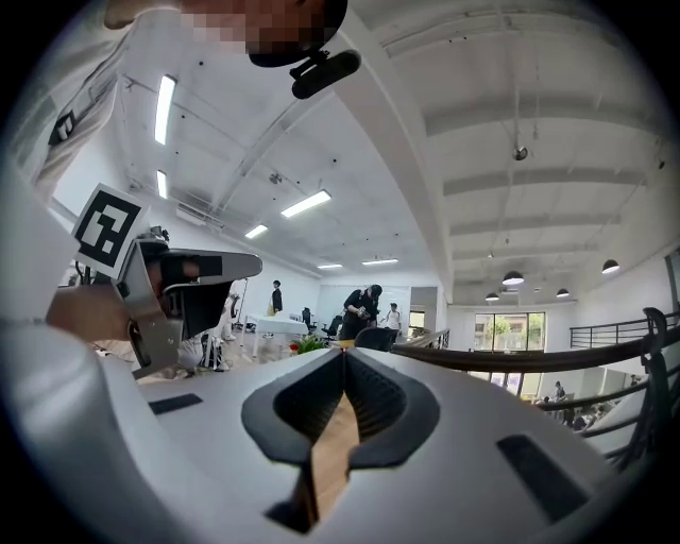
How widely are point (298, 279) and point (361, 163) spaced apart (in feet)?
18.758

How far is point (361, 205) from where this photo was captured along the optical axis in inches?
154.14

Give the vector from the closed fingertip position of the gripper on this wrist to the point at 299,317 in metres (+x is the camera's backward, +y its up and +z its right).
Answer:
(-6.890, -2.042, -1.923)

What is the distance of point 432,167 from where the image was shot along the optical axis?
8.058 feet

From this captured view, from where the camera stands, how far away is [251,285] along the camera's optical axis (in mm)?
5857

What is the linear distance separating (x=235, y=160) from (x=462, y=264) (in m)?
7.598

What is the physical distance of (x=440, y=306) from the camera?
5.053 metres

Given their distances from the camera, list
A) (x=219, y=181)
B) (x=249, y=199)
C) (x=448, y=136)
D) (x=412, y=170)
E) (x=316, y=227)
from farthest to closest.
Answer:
(x=316, y=227) → (x=249, y=199) → (x=219, y=181) → (x=448, y=136) → (x=412, y=170)

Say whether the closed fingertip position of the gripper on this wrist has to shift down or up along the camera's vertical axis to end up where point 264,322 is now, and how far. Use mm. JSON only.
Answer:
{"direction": "down", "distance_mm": 996}

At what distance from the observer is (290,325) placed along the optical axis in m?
3.526

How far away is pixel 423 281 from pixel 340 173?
4.579 metres

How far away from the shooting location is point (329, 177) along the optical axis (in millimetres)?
3163

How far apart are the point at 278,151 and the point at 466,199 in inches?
159.40

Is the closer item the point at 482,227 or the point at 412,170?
the point at 412,170

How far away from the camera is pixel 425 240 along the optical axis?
6.360 feet

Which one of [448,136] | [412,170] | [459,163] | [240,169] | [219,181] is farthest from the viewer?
[219,181]

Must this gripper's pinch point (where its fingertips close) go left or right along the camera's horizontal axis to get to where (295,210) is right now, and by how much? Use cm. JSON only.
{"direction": "left", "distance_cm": 88.1}

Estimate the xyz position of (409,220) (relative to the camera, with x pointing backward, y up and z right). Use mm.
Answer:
(-4128, 1396, 1873)

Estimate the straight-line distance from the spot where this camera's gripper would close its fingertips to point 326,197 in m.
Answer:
2.702

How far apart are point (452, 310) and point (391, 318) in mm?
3549

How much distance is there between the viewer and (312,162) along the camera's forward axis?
2.779 meters

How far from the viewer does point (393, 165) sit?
100.2 centimetres

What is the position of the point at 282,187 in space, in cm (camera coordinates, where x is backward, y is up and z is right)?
(-358.1, 207.0, -147.4)

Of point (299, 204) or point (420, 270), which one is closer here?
point (299, 204)

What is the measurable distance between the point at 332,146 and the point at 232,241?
198.98 inches

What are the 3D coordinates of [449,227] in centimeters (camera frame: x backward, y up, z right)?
(-398.5, 122.8, 307.8)
